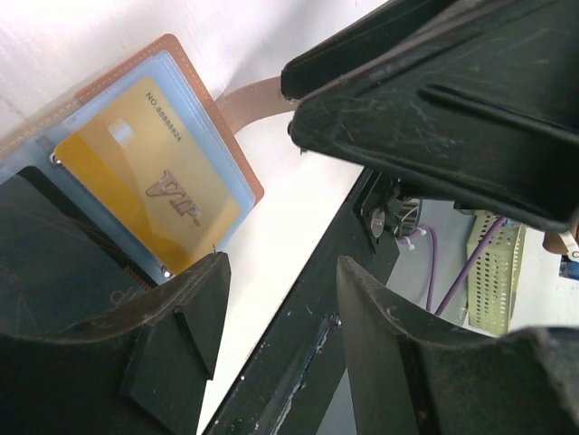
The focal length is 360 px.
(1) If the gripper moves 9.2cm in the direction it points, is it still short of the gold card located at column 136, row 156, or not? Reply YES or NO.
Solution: NO
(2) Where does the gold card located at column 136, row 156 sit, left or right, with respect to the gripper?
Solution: left
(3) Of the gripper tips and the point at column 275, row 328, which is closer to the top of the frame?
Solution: the gripper tips
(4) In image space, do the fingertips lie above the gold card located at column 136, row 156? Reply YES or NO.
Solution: NO
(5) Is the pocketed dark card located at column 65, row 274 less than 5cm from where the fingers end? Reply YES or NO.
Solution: NO
